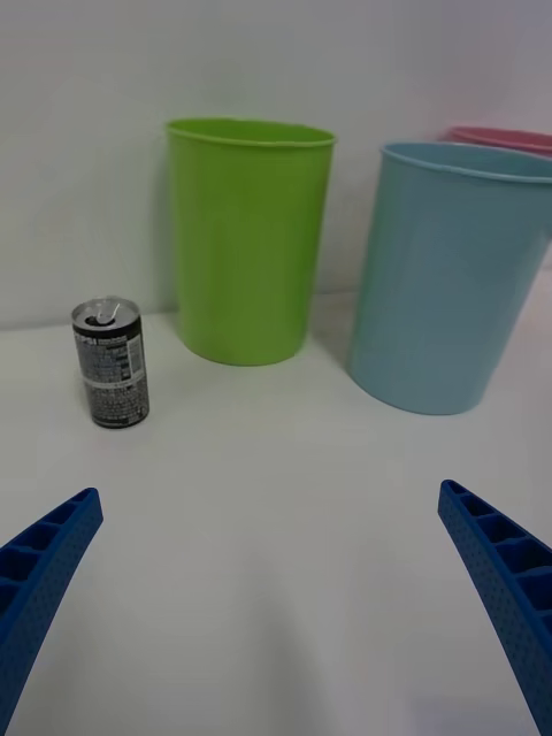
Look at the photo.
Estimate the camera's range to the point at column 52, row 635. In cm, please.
24.9
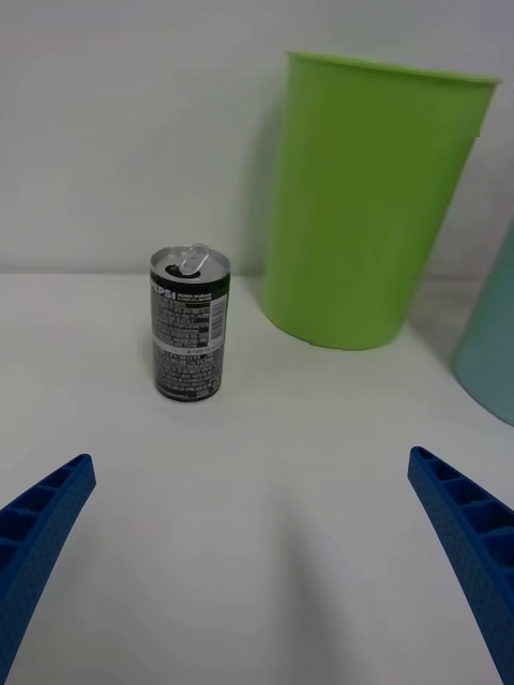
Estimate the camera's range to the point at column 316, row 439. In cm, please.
29.6
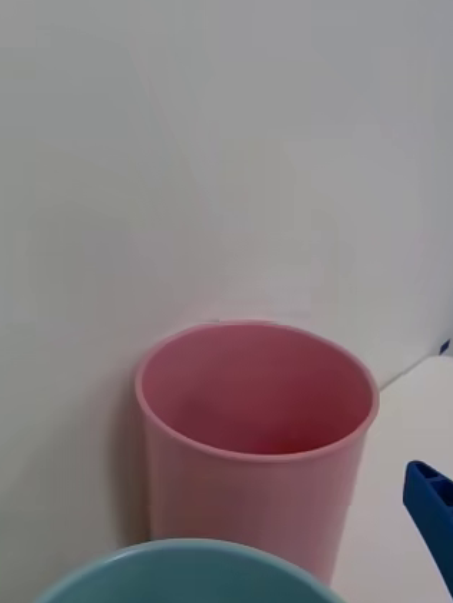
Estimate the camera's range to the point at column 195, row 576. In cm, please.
26.2
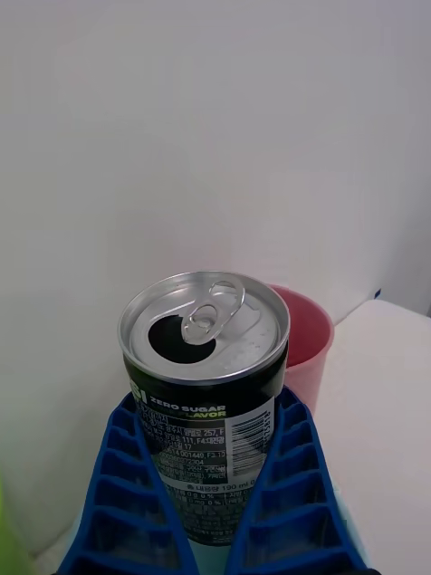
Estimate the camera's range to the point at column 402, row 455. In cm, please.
47.9
